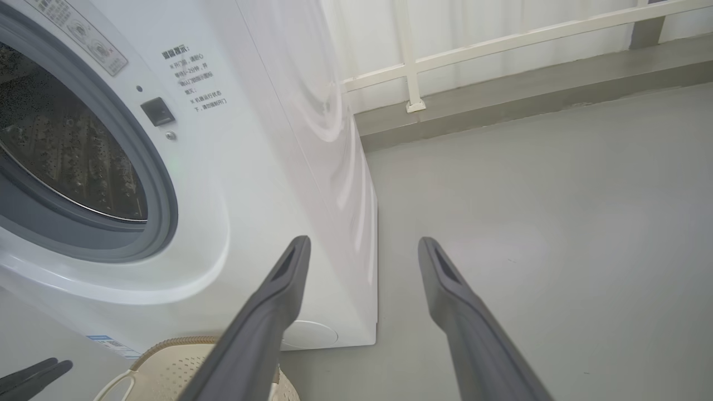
Operator: What's the range from the camera to the low grey kerb near (502, 112), in metres? Just the number.
Robot: 0.878
Operator: is the point at (188, 214) more distant from the lens than the white railing near (502, 40)
Robot: no
Operator: What depth would a depth sensor at the camera report for the point at (284, 288), in metres? Just the number.
Robot: 0.076
Operator: Which one is closer to the lens, the point at (417, 175) or the point at (464, 97), in this image?
Robot: point at (417, 175)
Operator: Would the point at (200, 47) be more than 0.08 m from the camera in this shot?
Robot: yes
